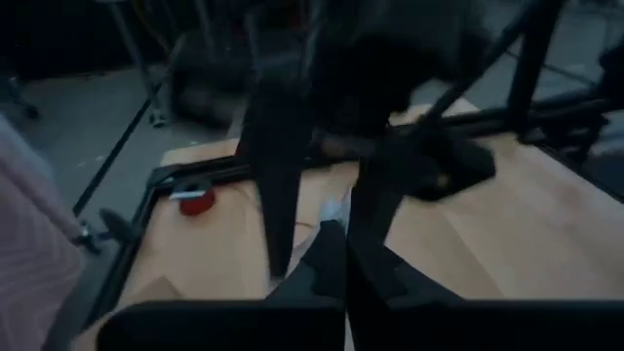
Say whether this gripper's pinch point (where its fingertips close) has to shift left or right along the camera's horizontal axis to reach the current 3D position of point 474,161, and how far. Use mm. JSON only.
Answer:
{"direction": "right", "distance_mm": 83}

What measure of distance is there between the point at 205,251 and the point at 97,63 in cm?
428.0

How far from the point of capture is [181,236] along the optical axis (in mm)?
499

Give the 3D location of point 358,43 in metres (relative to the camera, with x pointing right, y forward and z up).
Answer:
(0.021, 0.148, 0.064)

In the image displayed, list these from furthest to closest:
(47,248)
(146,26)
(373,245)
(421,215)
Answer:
1. (146,26)
2. (47,248)
3. (421,215)
4. (373,245)

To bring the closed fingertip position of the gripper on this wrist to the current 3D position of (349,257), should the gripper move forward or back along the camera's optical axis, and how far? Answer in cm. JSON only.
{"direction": "back", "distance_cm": 2.6}

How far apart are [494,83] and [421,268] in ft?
8.542

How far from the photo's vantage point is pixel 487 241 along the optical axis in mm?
422

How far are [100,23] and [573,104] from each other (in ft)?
14.298

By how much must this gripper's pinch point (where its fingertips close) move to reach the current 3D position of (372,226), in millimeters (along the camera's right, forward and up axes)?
(19, 48, -5)

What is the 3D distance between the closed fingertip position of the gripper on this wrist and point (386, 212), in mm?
58

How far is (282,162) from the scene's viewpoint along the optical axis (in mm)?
149

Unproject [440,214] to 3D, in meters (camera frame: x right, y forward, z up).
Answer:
(0.190, 0.472, -0.055)

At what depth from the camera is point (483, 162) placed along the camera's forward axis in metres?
0.183

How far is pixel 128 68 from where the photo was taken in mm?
3866

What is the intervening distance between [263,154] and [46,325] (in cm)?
129.3

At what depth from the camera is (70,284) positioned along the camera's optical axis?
1077 mm

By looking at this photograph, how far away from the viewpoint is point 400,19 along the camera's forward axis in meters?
0.127

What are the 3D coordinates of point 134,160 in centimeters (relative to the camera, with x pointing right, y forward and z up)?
(-123.5, 215.1, 12.3)

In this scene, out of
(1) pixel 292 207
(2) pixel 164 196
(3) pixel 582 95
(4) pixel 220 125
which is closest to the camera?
(1) pixel 292 207

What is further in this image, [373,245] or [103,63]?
[103,63]

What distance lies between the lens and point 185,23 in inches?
122.33

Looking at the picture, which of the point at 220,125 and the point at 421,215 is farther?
the point at 421,215

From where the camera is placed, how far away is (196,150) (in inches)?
27.68

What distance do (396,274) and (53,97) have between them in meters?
4.553

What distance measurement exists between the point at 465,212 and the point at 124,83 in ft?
13.387

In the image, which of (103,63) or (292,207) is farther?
(103,63)
